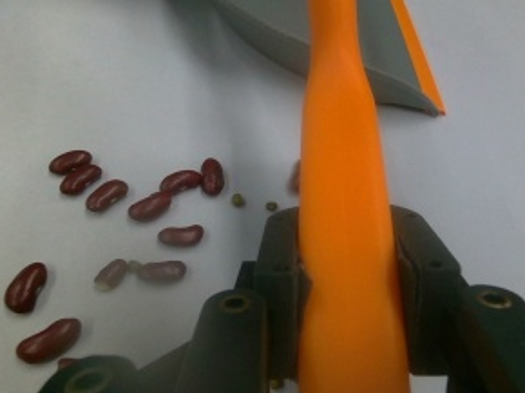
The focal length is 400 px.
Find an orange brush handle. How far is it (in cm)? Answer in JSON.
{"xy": [353, 368], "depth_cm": 7.2}
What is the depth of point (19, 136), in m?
0.154
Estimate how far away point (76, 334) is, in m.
0.121
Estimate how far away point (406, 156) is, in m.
0.199
